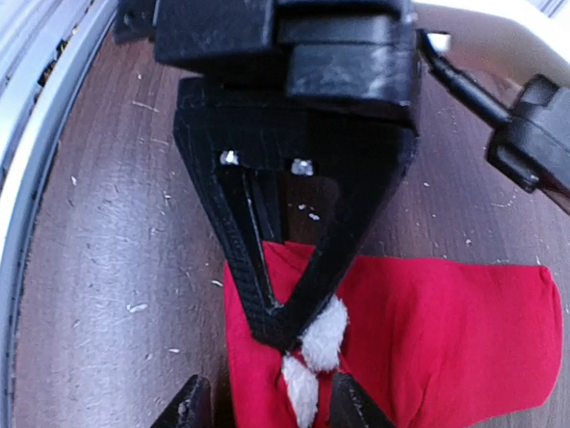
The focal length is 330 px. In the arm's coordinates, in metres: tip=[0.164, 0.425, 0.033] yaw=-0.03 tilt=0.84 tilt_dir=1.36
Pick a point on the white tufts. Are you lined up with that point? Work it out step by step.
White tufts: pixel (324, 334)
Spot straight below the gripper: (265, 387)
Error right in the picture ~ 0.016 m
Error up in the picture ~ 0.018 m
Picture right, in the arm's axes = (cos(yaw), sin(yaw)) = (cos(-0.03), sin(-0.03)) = (1.000, -0.030)
Picture up, in the arm's axes = (-sin(yaw), cos(yaw)) = (0.030, 1.000)
Move = error right * picture right + error up * picture up = 0.016 * (1.000, -0.030) + 0.018 * (0.030, 1.000) = (0.017, 0.018) m
New position = tip + move = (0.164, 0.425) + (0.017, 0.018) = (0.181, 0.443) m
Length of the move = sqrt(0.017**2 + 0.018**2) = 0.025 m
Lined up (within 0.02 m)? 0.025 >= 0.02, so no
